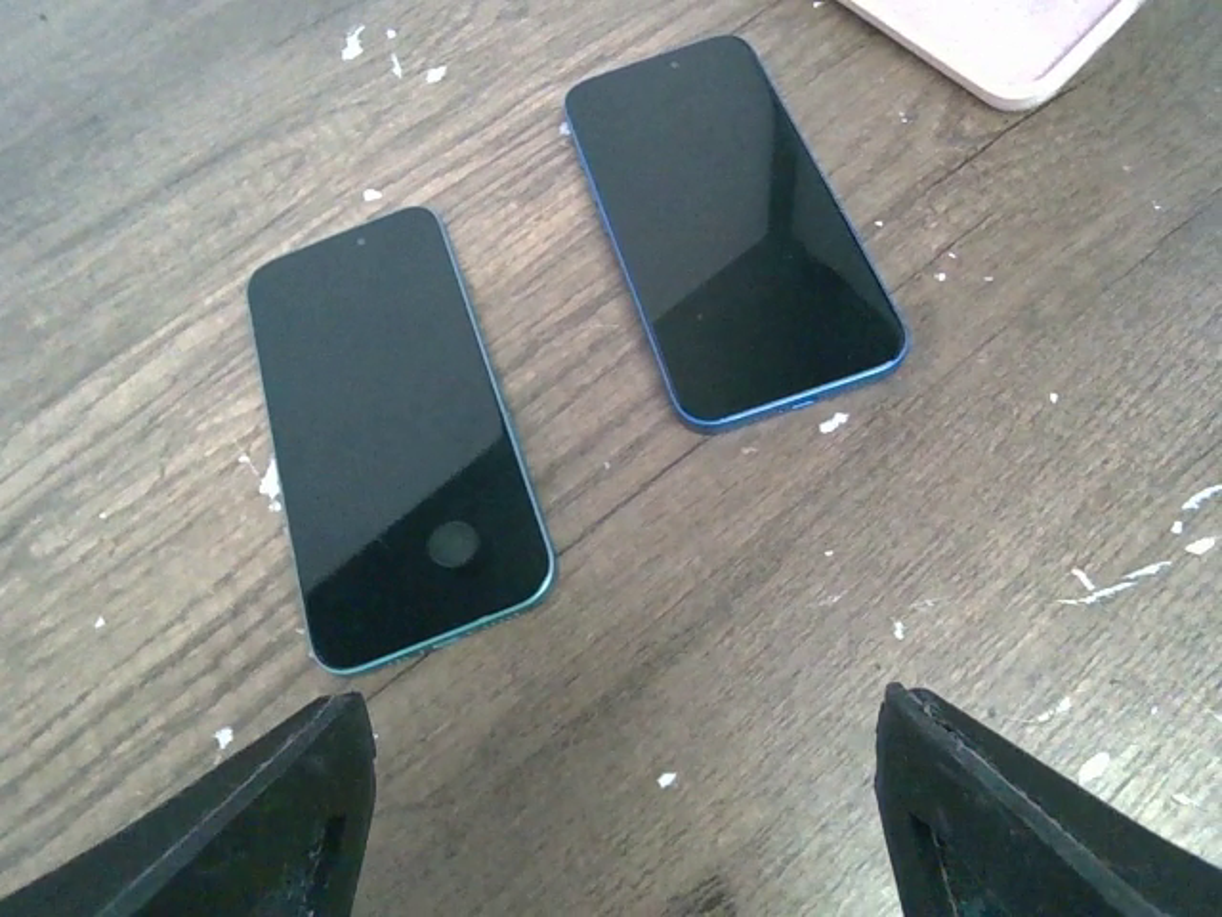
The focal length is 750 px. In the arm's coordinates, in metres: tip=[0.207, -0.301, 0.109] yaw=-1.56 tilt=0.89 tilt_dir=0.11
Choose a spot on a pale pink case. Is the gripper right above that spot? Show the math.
Pale pink case: pixel (1007, 48)
Where the gripper would land: (672, 779)
Offset right in the image ≈ 0.129 m
Offset up in the image ≈ 0.235 m
Image right, in the arm's axes = (cos(yaw), sin(yaw)) = (cos(-1.56), sin(-1.56)) = (0.011, -1.000)
Image up, in the arm's axes = (-sin(yaw), cos(yaw)) = (1.000, 0.011)
Move = offset right · image right + offset up · image up = 0.129 · (0.011, -1.000) + 0.235 · (1.000, 0.011) = (0.236, -0.126) m
Goal = tip + move = (0.207, -0.301) + (0.236, -0.126) = (0.443, -0.427) m
Distance to move = √(0.236² + (-0.126)²) = 0.268 m
Lined up (within 0.02 m)? 0.268 ≥ 0.02, so no
